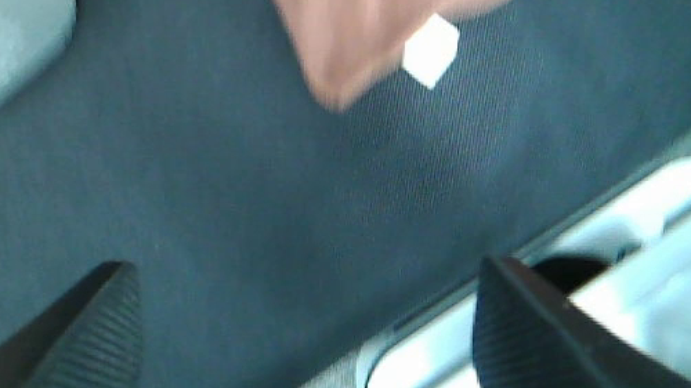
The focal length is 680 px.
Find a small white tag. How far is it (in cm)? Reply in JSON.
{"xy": [433, 47], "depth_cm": 39.2}
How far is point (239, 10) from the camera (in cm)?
39.6
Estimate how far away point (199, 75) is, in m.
0.390
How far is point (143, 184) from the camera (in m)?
0.381
